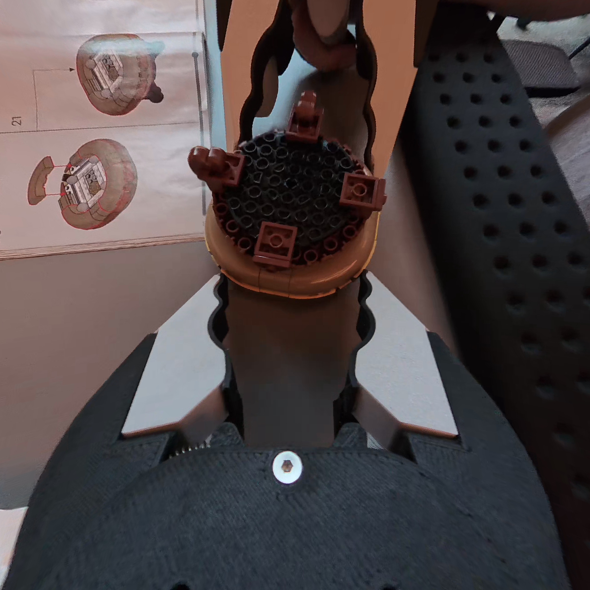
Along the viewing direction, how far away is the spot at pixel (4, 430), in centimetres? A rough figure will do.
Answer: 13 cm
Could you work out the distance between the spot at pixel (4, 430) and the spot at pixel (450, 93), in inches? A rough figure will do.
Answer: 14 in
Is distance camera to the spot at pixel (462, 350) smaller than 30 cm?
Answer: Yes
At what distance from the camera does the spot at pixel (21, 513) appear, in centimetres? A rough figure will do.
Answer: 11 cm
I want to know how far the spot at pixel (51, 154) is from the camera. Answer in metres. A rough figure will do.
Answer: 0.18 m
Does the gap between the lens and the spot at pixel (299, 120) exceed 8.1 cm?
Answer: Yes
